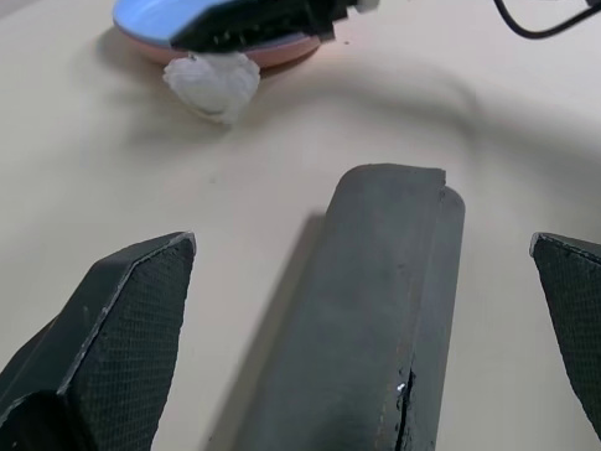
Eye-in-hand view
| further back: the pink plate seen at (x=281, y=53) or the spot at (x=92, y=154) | The pink plate seen at (x=281, y=53) |
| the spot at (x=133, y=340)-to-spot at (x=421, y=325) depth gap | 9.3 centimetres |
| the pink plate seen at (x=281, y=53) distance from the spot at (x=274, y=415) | 28.9 centimetres |
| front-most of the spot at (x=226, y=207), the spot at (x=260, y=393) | The spot at (x=260, y=393) |
